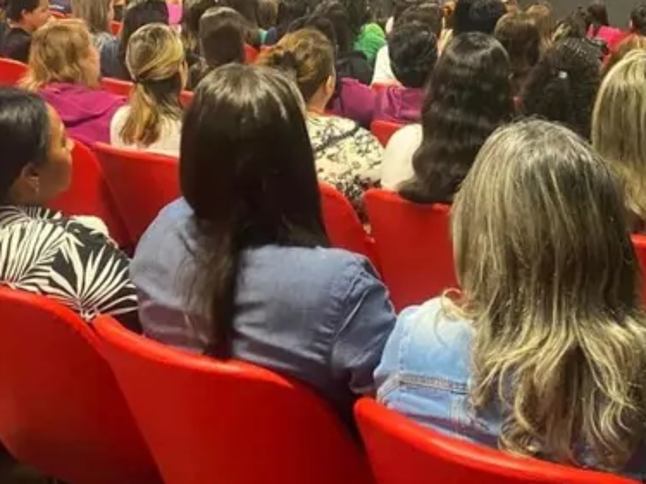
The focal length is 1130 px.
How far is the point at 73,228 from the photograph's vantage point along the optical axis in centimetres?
223

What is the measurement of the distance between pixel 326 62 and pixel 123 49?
188 centimetres

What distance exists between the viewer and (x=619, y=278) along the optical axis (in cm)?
156

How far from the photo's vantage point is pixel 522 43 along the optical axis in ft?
15.5

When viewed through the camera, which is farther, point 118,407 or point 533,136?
point 118,407

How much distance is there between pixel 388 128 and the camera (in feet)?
12.2

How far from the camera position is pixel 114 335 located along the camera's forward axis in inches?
67.7

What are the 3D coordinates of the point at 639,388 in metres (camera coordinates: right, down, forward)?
(0.42, 0.19, 1.50)

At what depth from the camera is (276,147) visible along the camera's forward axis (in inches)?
76.1

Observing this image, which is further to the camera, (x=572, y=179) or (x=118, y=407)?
(x=118, y=407)

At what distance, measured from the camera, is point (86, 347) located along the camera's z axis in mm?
1921

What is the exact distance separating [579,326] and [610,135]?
1.16 metres

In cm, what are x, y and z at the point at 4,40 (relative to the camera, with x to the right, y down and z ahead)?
(-154, -97, 543)

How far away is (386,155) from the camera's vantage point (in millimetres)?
3151

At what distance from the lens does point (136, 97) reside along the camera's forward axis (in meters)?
3.49

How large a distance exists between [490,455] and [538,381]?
0.62 ft

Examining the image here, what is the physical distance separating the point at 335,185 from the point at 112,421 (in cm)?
133

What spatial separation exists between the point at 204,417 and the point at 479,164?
0.55 m

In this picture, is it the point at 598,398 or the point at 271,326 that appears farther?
the point at 271,326

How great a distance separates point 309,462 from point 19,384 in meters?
0.63

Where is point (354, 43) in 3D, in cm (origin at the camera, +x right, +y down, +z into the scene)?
(17, -110, 622)
